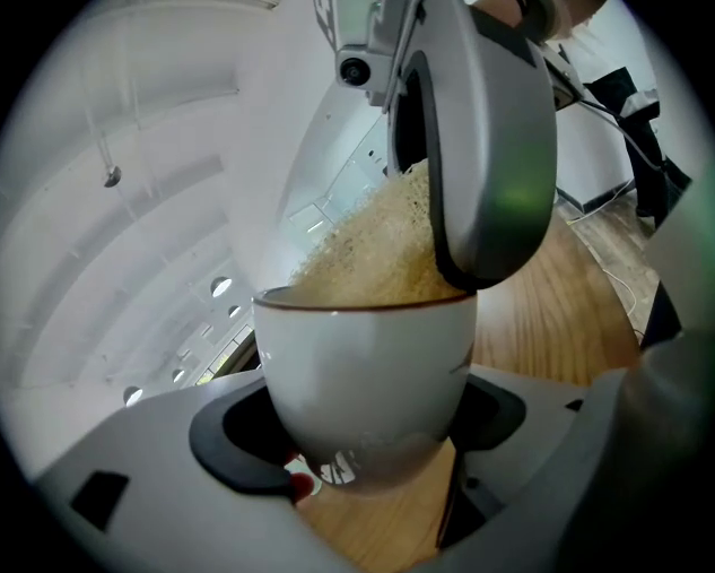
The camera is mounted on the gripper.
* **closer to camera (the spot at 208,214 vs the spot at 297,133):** the spot at 297,133
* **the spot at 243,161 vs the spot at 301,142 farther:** the spot at 243,161
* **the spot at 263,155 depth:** 1.9 m
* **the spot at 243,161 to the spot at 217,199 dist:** 1.3 m
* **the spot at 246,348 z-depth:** 0.5 m
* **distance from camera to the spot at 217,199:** 2.7 m
